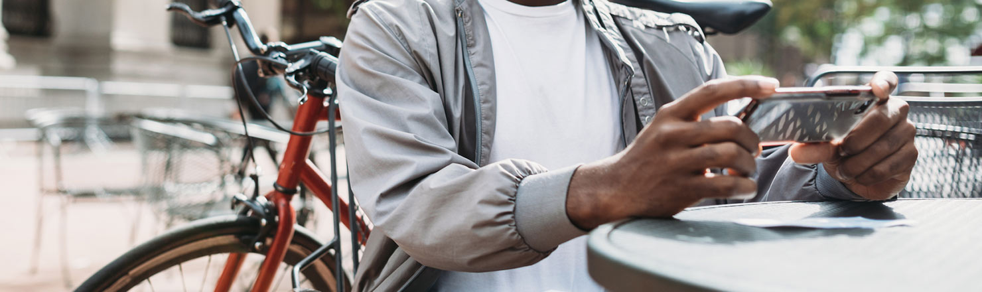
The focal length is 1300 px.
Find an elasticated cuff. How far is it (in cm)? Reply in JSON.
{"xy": [545, 210], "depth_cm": 144.1}
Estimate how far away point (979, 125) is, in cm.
212.7
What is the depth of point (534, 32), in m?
1.904
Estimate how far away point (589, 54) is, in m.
1.946
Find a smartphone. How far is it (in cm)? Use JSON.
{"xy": [807, 113], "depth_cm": 136.9}
